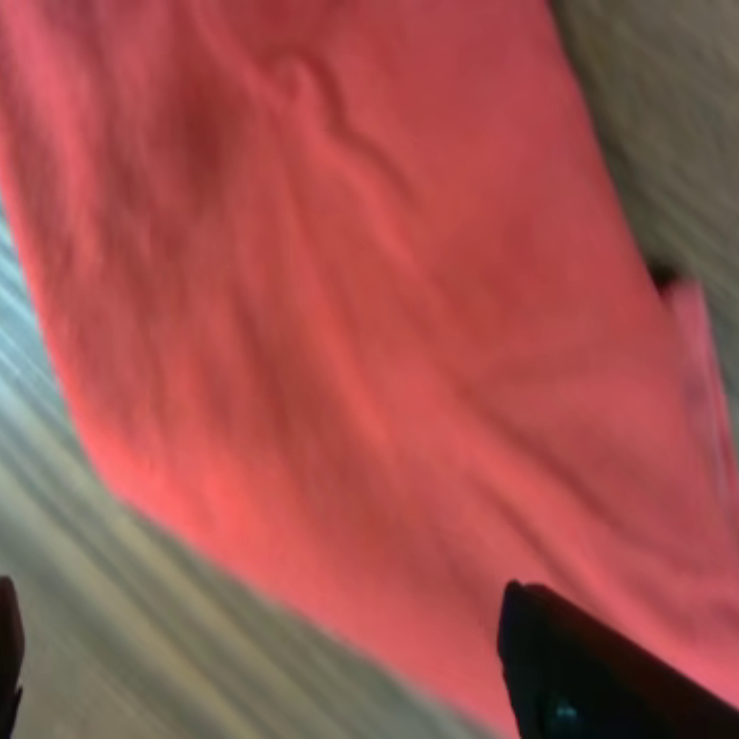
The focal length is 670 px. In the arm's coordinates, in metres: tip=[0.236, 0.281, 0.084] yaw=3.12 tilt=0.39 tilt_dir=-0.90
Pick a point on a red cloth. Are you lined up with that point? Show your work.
Red cloth: pixel (393, 382)
Spot straight below the gripper: (363, 448)
Error right in the image ≈ 0.008 m
Error up in the image ≈ 0.019 m
Image right, in the arm's axes = (cos(yaw), sin(yaw)) = (cos(3.12), sin(3.12)) = (-1.000, 0.022)
Image up, in the arm's axes = (-sin(yaw), cos(yaw)) = (-0.022, -1.000)
Move = error right * image right + error up * image up = 0.008 * (-1.000, 0.022) + 0.019 * (-0.022, -1.000) = (-0.008, -0.019) m
Target = tip + move = (0.236, 0.281) + (-0.008, -0.019) = (0.228, 0.262) m
Length of the move = sqrt((-0.008)^2 + (-0.019)^2) = 0.021 m
Lined up (within 0.02 m)? 0.021 >= 0.02, so no
